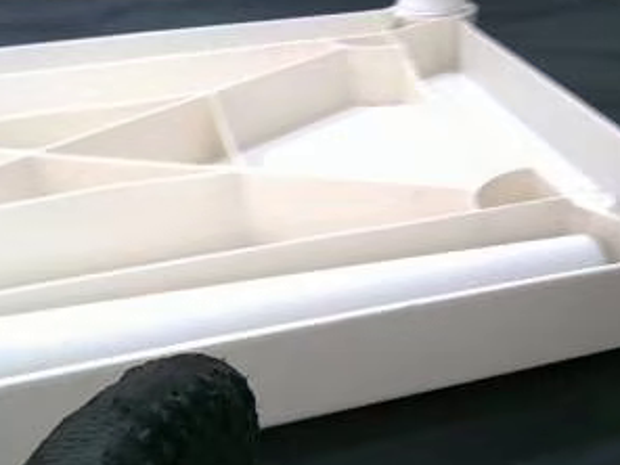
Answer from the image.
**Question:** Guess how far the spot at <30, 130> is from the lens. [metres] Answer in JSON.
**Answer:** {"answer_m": 0.440}

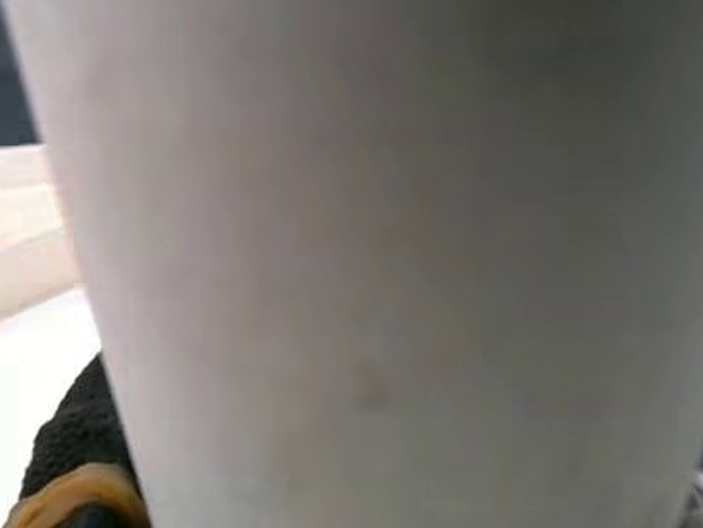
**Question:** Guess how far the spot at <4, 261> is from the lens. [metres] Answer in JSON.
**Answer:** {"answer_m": 0.270}

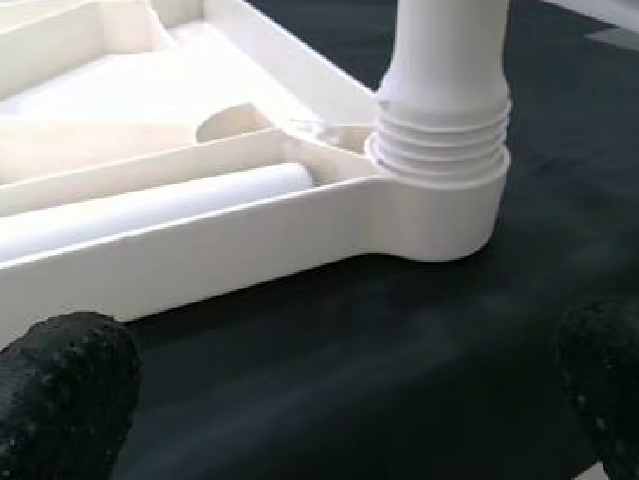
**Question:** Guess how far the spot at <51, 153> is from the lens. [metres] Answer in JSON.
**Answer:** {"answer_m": 0.282}

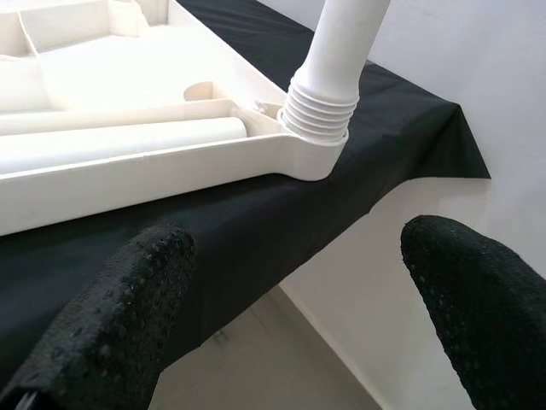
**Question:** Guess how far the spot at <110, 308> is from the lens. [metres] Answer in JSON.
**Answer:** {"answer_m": 0.060}

